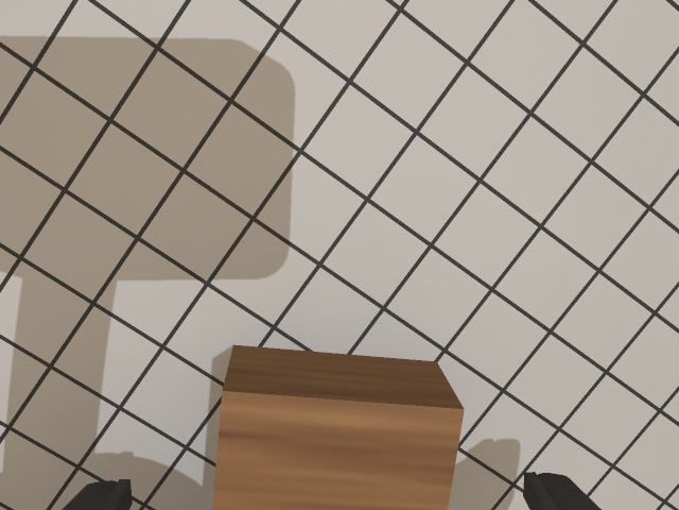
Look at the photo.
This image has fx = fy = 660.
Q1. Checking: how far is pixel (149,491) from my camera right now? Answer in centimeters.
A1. 13.4 cm.

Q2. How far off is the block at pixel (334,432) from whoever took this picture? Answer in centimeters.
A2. 11.0 cm.

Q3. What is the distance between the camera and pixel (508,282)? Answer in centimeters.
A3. 13.0 cm.

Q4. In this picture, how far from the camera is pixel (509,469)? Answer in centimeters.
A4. 13.9 cm.

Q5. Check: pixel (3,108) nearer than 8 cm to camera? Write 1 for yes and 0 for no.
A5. 0

